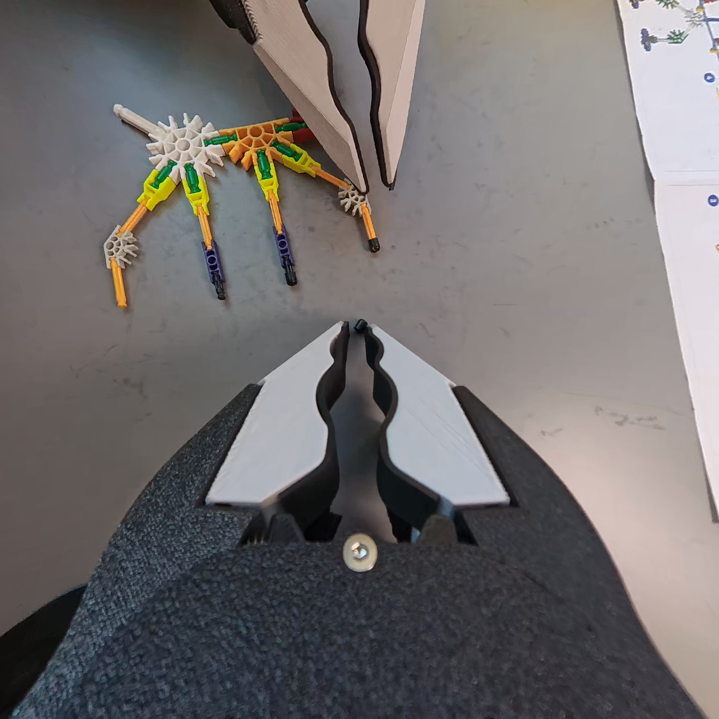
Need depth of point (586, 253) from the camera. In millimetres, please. 167
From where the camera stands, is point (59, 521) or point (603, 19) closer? point (59, 521)
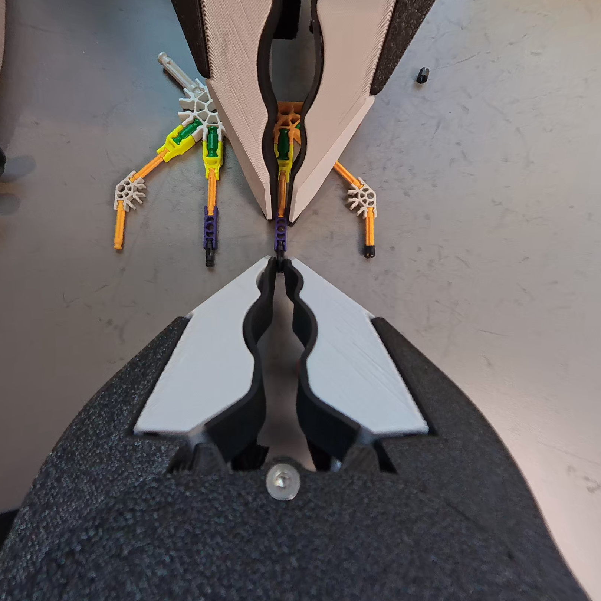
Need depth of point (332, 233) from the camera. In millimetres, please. 158
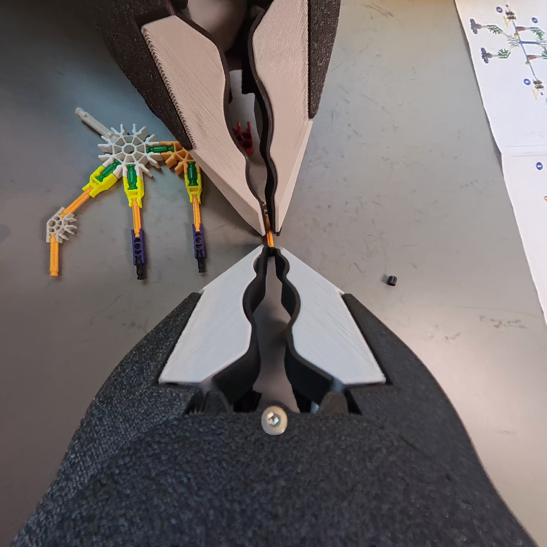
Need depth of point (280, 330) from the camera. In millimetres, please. 147
